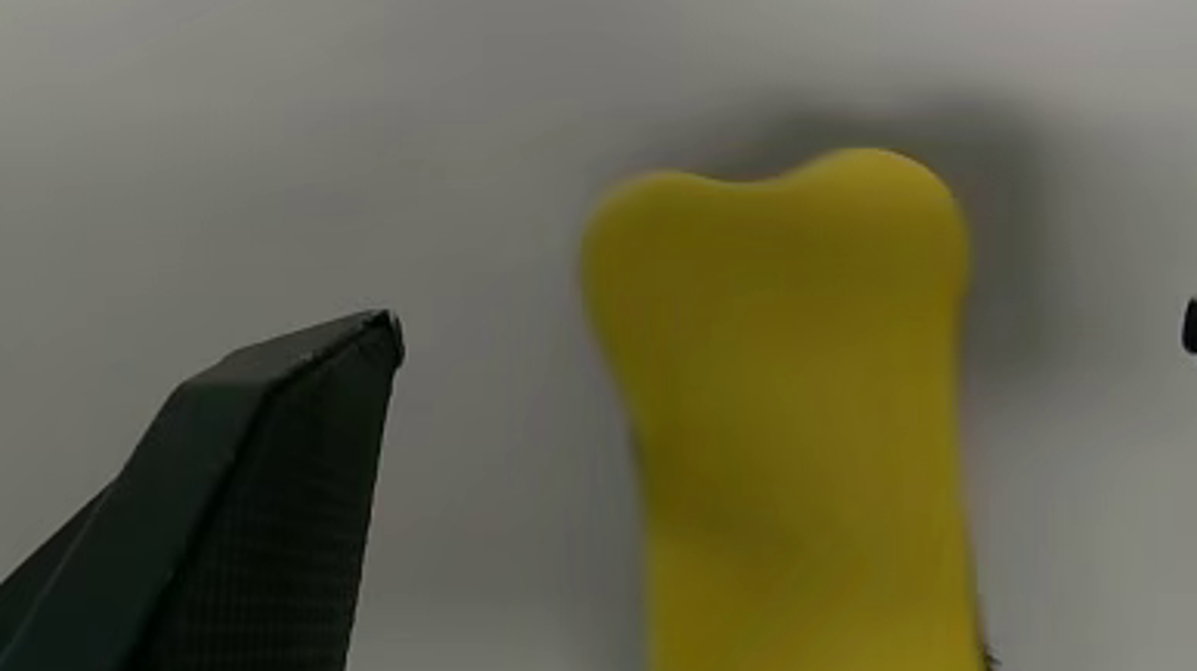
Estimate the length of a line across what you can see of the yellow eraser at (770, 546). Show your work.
Actual size ≈ 3.0 cm
Edges: (651, 560), (964, 526)
Size in pixels = √((964 − 651)² + (560 − 526)²) = 315 px
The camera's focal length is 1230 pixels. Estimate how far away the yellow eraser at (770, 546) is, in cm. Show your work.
Distance from the camera = focal length × actual size ÷ size in pixels = 1230 × 3.0 ÷ 315 = 11.7 cm
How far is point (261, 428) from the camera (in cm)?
7.4
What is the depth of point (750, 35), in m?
0.129
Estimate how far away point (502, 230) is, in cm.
13.2
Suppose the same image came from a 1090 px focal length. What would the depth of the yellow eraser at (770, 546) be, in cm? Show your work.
Distance from the camera = focal length × actual size ÷ size in pixels = 1090 × 3.0 ÷ 315 = 10.4 cm
